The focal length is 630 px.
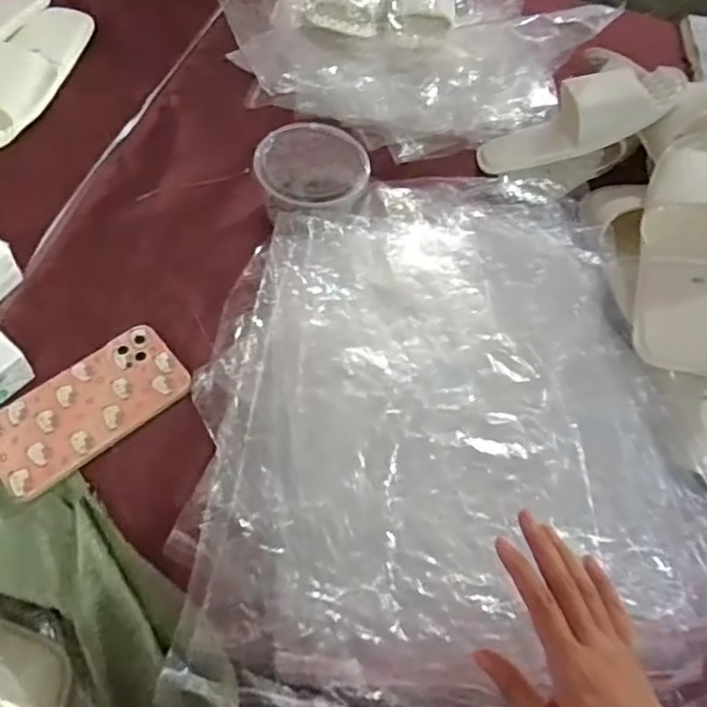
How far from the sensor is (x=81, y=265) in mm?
588

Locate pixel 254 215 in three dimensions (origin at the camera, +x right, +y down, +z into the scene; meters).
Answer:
(-0.102, -0.143, 0.635)

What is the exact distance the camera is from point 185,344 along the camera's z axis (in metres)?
0.57

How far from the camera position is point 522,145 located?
2.269 feet

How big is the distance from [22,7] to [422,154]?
53.6cm

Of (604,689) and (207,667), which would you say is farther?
(207,667)

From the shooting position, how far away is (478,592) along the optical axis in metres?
0.47

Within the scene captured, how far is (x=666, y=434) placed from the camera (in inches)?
21.45

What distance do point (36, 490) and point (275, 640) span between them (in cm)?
21.5

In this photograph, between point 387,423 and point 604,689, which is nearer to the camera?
point 604,689

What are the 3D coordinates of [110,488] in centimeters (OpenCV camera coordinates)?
(-19.2, 10.4, 50.8)

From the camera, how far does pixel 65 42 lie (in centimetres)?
71.4

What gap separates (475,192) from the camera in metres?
0.65

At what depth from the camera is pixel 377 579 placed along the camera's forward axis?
18.57 inches

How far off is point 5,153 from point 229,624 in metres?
0.53

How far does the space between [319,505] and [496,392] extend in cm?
17.6

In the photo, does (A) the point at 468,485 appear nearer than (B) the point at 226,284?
Yes

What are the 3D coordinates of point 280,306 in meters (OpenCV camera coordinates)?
(-0.065, -0.043, 0.558)

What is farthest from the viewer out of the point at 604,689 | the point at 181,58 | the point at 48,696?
the point at 181,58

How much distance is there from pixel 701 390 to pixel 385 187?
361 millimetres

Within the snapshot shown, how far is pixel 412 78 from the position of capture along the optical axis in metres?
0.64

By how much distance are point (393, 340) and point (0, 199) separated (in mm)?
425

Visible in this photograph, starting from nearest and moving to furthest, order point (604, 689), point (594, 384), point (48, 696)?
point (604, 689)
point (48, 696)
point (594, 384)
